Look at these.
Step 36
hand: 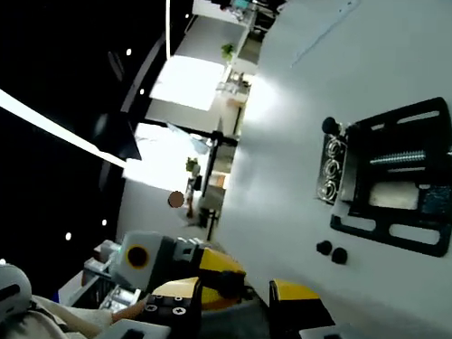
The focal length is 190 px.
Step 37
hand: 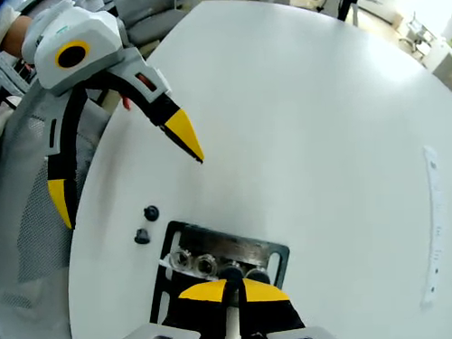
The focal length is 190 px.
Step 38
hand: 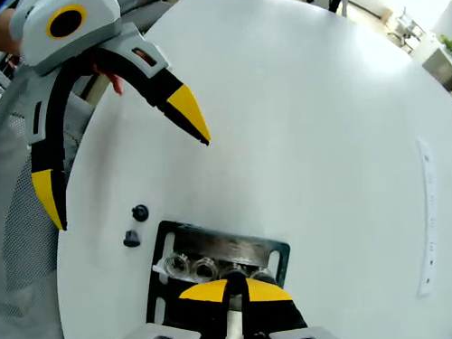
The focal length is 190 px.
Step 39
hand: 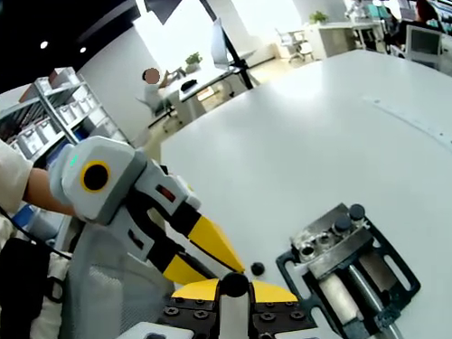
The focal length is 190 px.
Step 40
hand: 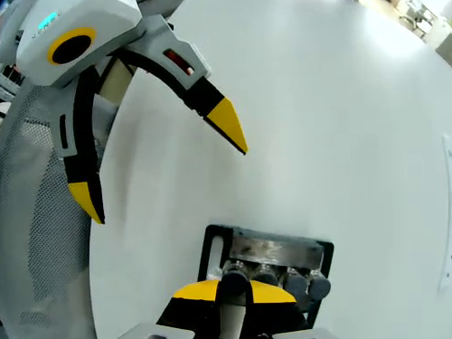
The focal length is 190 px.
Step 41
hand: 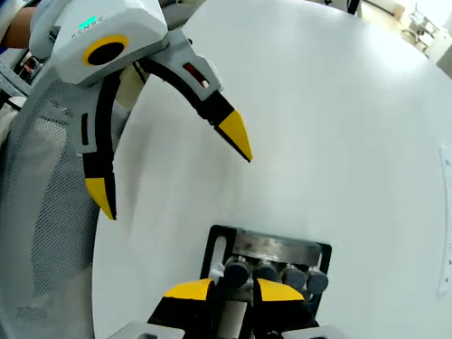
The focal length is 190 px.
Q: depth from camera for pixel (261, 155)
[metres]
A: 0.23 m.
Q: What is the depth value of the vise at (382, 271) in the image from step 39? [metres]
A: 0.13 m.
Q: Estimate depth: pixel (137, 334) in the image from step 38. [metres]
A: 0.04 m.
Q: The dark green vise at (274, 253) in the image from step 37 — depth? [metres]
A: 0.19 m.
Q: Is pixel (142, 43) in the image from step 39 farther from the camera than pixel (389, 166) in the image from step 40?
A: Yes.
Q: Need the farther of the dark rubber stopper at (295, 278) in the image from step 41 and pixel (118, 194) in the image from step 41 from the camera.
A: Pixel (118, 194) in the image from step 41.
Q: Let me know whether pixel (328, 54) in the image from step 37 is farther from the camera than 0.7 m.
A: No.
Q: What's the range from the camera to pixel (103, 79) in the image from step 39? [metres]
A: 3.23 m.
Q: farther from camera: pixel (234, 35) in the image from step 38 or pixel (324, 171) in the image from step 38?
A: Pixel (234, 35) in the image from step 38.
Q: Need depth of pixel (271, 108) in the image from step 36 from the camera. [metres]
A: 0.57 m.
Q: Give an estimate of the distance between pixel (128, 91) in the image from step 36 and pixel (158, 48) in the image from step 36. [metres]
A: 1.80 m.
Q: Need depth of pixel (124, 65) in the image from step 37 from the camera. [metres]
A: 0.14 m.
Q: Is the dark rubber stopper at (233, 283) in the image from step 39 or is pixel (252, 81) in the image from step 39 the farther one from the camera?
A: Pixel (252, 81) in the image from step 39.
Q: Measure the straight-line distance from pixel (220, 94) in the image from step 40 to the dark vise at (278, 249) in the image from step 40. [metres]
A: 0.13 m.
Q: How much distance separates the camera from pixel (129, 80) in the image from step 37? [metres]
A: 0.14 m.
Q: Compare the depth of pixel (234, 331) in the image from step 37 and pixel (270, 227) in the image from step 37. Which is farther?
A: Pixel (270, 227) in the image from step 37.
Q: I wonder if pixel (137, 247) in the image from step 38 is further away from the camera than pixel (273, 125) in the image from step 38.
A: No.
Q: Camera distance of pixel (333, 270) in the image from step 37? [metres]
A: 0.18 m.
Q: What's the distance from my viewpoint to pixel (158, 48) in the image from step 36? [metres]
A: 4.30 m.
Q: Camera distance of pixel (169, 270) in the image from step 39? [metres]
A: 0.13 m.
